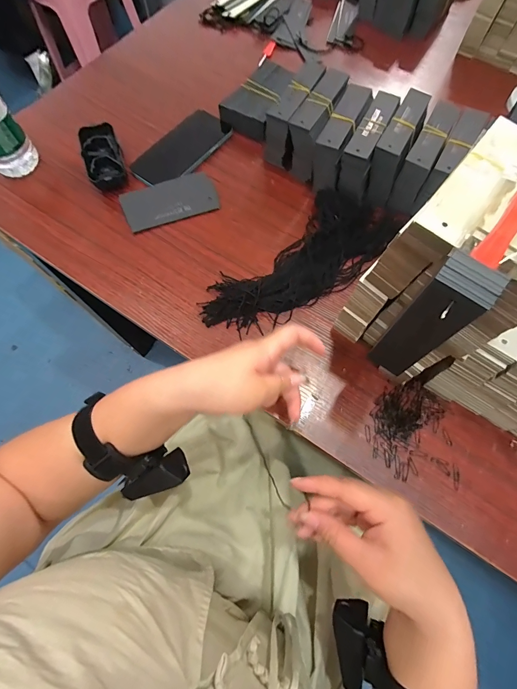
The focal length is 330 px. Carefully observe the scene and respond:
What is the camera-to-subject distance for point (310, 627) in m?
0.37

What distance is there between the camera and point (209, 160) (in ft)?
1.60

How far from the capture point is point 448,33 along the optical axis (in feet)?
2.06

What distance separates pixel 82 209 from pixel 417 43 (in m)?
0.67

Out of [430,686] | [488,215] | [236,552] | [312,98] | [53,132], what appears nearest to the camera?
[488,215]

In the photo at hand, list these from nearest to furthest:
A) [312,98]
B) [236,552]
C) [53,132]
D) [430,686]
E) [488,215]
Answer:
[488,215] → [430,686] → [236,552] → [312,98] → [53,132]

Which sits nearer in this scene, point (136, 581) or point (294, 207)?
point (136, 581)

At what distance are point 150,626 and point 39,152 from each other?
592mm

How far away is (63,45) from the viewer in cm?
135.1

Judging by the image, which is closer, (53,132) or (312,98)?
(312,98)

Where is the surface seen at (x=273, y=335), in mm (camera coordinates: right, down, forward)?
(13, -8, 292)

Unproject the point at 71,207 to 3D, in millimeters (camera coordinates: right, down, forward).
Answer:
(-262, -192, 462)

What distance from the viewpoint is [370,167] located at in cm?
41.6

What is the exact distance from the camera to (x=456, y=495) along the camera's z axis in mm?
334

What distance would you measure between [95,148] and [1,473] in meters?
0.43

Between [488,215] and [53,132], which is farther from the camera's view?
[53,132]

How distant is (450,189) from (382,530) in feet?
0.81

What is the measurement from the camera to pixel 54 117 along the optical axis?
20.23 inches

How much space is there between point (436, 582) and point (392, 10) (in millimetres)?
849

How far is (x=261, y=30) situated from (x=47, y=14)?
1.21 meters

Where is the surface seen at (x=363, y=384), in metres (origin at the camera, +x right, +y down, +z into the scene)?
(0.122, 0.047, 0.376)

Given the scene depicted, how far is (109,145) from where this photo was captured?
0.48 meters

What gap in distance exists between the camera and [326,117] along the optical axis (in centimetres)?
42.6
